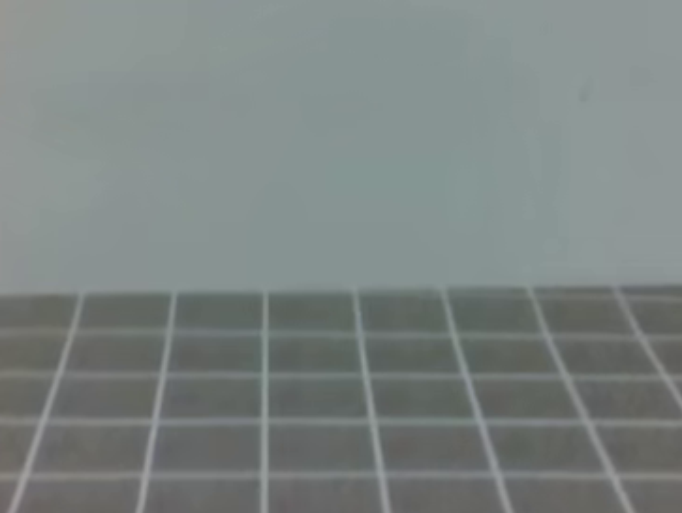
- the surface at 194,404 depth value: 0.504 metres
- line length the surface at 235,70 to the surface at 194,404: 0.160 metres
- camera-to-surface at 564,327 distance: 0.581 metres
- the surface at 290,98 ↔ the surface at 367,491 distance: 0.199 metres
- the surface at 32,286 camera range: 0.587 metres
